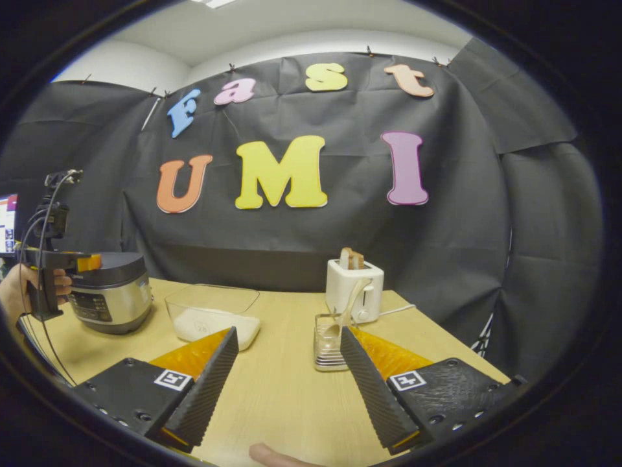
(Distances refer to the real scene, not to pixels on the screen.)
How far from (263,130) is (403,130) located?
538mm

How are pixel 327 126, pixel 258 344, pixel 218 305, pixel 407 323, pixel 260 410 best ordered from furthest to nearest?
pixel 327 126 → pixel 218 305 → pixel 407 323 → pixel 258 344 → pixel 260 410

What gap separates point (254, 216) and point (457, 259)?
76.7 centimetres

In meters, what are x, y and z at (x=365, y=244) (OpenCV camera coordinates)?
(0.186, 0.040, 0.711)

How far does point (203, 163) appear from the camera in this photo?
2.692 feet

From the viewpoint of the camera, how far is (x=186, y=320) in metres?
0.351

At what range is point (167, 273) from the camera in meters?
0.842

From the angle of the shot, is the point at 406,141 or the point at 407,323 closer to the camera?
the point at 407,323

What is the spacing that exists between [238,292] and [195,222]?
1.252 ft

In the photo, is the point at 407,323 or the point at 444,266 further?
the point at 444,266

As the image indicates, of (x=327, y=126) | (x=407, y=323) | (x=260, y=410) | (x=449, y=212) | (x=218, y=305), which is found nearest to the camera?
(x=260, y=410)

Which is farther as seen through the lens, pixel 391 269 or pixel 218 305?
pixel 391 269

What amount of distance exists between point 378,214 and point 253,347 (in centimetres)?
57.4

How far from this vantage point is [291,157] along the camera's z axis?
737 mm

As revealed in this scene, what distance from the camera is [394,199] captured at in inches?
25.82

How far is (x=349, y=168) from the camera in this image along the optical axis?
27.33 inches

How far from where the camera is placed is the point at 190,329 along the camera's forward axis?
13.79 inches

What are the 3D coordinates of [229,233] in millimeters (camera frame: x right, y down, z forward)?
(-312, -7, 776)

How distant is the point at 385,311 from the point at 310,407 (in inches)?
16.97

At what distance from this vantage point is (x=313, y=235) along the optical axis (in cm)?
72.6

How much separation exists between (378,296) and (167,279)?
0.939m

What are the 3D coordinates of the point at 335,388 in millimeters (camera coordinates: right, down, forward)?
(50, 274, 251)

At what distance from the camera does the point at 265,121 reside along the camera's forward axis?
76.8 centimetres
